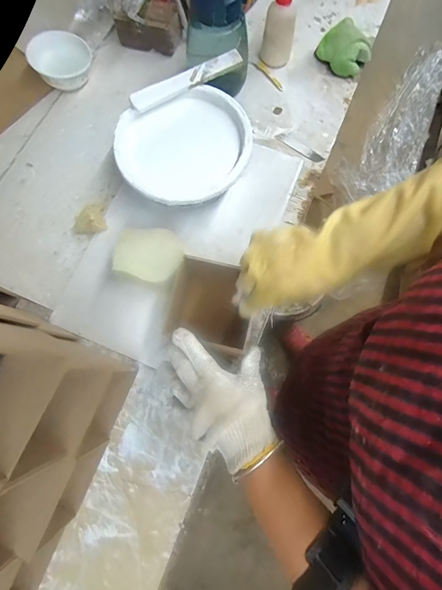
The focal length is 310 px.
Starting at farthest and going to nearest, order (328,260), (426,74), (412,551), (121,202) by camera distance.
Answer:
1. (426,74)
2. (121,202)
3. (328,260)
4. (412,551)

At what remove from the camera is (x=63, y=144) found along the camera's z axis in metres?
0.60

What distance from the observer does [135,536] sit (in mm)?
439

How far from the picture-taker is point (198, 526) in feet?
3.37

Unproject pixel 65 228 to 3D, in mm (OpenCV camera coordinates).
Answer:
(-285, -123, 561)

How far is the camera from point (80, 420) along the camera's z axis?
1.206ft

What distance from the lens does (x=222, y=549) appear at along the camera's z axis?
103.0 cm

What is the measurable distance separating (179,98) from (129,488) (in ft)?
2.06

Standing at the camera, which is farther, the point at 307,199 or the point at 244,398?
the point at 307,199

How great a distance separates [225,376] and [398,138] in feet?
4.85

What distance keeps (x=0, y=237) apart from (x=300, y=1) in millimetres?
813

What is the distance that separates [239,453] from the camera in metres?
0.32

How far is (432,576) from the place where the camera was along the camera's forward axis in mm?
158

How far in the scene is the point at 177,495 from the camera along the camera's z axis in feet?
1.48

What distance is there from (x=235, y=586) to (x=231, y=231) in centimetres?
116.1

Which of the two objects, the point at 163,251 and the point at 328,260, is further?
the point at 163,251

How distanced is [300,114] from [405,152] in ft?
3.30

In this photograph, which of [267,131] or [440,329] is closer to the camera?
[440,329]

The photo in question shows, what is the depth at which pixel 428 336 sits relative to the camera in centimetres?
20.0

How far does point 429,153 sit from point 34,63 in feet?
4.78

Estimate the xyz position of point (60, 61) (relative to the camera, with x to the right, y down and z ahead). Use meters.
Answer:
(-0.304, -0.443, 0.581)

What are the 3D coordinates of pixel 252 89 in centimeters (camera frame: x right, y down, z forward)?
(6.3, -41.6, 61.9)

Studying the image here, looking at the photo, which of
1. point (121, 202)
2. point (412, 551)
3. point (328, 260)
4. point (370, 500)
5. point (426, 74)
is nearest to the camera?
point (412, 551)
